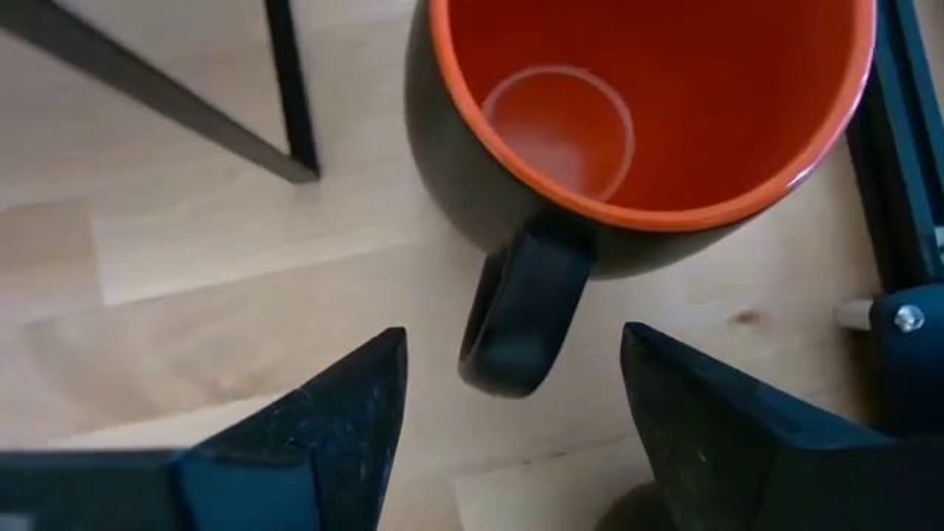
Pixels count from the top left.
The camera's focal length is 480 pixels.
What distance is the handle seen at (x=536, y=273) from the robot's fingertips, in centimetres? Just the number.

1.9

